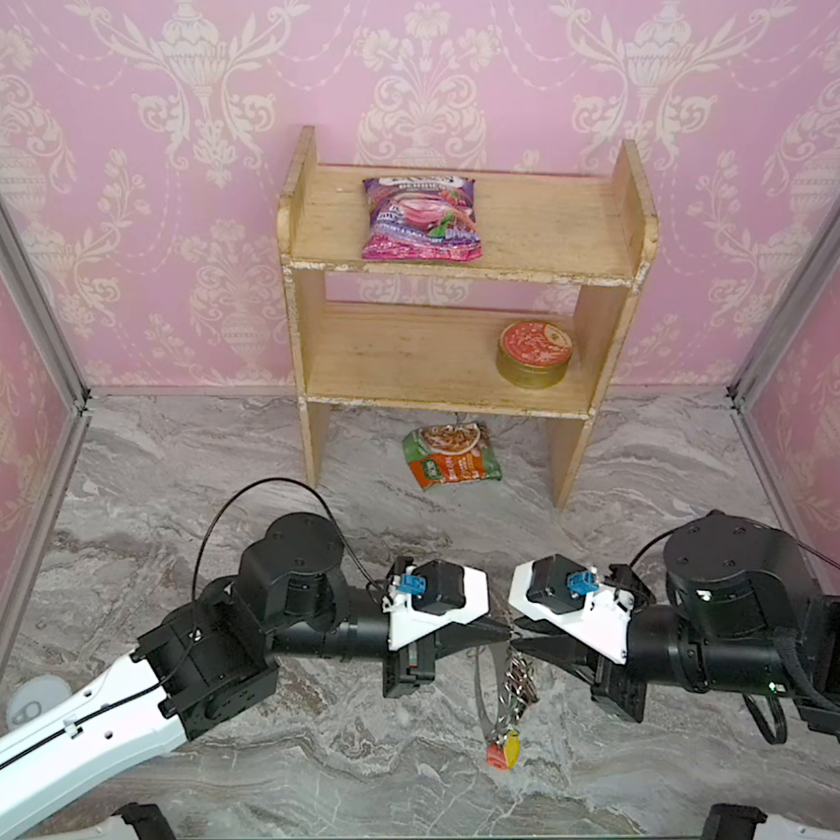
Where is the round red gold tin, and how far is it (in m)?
(533, 355), 0.930 m
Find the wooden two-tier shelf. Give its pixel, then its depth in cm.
(596, 238), 79.6 cm
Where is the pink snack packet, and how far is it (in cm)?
(409, 218), 76.9 cm
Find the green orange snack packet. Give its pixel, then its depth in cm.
(440, 452), 112.1 cm
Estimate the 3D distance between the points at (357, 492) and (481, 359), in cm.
28.7
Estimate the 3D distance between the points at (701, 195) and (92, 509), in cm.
101.2
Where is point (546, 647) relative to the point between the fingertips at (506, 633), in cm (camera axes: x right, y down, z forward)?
2.2, -0.2, -4.9
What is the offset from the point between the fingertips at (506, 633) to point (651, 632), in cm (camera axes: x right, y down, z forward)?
8.1, -2.6, -9.9
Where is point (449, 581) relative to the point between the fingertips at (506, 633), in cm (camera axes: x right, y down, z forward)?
-5.9, -6.3, -10.6
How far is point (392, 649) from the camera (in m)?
0.538
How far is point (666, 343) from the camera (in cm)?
119.5
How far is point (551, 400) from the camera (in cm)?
93.0
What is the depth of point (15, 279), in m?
1.051
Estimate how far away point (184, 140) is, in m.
0.927
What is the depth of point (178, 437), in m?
1.174
